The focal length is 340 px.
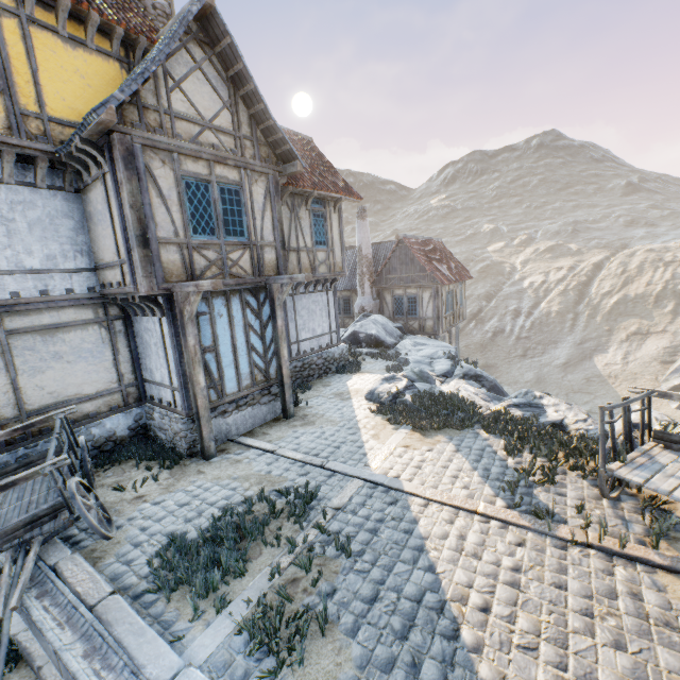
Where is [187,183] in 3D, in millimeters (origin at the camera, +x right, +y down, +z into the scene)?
(-3395, -3489, 7570)

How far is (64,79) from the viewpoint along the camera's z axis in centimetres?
715

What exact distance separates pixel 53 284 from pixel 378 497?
832 centimetres

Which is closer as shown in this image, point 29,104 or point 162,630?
point 162,630

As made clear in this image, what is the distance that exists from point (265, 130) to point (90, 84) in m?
3.84

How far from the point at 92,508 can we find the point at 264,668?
3841mm

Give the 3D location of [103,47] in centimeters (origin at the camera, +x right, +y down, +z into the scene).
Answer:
(-537, -665, 773)

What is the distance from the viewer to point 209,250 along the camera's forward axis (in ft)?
26.5

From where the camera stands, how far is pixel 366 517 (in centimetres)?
569

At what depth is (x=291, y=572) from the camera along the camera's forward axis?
476 centimetres

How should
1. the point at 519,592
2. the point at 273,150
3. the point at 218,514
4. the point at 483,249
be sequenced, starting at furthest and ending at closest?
the point at 483,249, the point at 273,150, the point at 218,514, the point at 519,592

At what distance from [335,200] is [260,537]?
11738 millimetres

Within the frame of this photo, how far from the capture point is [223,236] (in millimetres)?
8336

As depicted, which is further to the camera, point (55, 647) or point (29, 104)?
point (29, 104)

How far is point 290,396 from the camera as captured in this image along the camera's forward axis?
392 inches

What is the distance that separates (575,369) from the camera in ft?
112

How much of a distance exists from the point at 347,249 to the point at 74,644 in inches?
955

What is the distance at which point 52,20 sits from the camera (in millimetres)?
6953

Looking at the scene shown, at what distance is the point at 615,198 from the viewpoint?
7738 centimetres

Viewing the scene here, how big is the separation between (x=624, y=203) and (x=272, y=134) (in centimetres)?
9286

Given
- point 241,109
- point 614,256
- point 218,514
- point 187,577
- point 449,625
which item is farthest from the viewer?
point 614,256

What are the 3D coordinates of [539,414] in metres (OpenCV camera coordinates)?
(5.04, 1.89, 8.59)

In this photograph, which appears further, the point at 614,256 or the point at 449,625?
the point at 614,256
